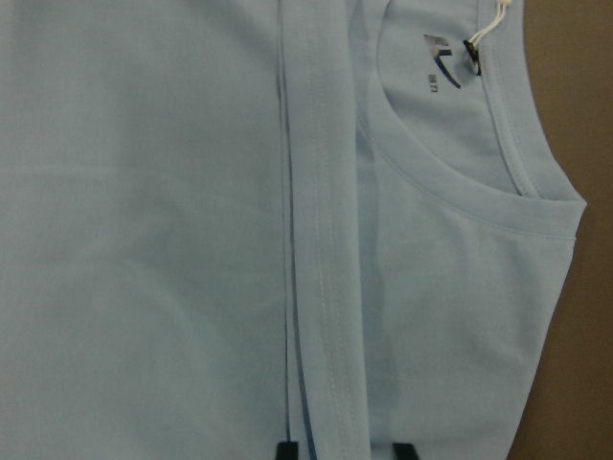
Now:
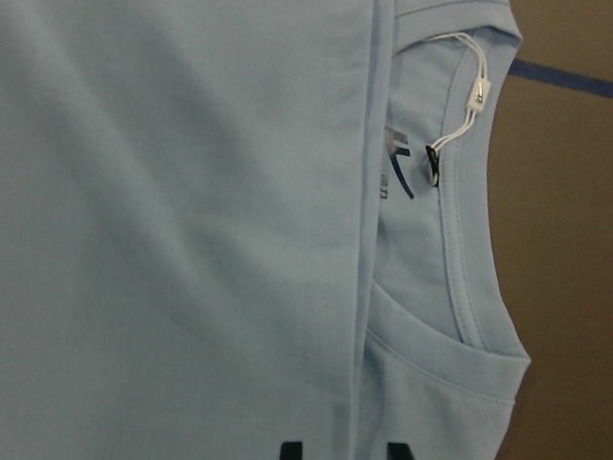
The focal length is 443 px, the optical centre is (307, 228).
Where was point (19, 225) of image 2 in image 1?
[160, 163]
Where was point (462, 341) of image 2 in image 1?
[520, 195]
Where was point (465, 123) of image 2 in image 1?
[497, 15]
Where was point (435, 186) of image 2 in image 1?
[478, 74]
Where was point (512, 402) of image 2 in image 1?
[573, 238]
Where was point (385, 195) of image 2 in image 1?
[435, 90]
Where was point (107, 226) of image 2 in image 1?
[221, 153]
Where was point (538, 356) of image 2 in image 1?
[593, 199]
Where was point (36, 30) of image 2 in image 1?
[142, 20]
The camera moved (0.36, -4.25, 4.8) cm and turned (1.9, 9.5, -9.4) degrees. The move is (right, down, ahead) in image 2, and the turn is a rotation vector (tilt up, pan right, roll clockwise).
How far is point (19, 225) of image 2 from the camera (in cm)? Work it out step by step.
Same point in image 1: (160, 163)
Lens distortion: small
Corrected for the turn = (160, 163) rotated by (-1.9, -9.5, 9.4) degrees = (87, 143)
Disparity in y = 143 - 225 = -82 px
Pixels from centre = 143 - 228 = -85 px
Depth = (focal length * move down - pixels from centre * move ahead) / disparity = (443 * (-4.25) - (-85) * 4.8) / (-82) = (-1882.75 - (-408)) / (-82) = -1474.75 / (-82) = 18.0 cm
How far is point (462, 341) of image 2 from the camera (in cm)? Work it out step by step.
Same point in image 1: (520, 195)
Lens distortion: small
Corrected for the turn = (520, 195) rotated by (-1.9, -9.5, 9.4) degrees = (437, 239)
Disparity in y = 239 - 341 = -102 px
Pixels from centre = 239 - 228 = 11 px
Depth = (focal length * move down - pixels from centre * move ahead) / disparity = (443 * (-4.25) - 11 * 4.8) / (-102) = (-1882.75 - 52.8) / (-102) = -1935.55 / (-102) = 19.0 cm
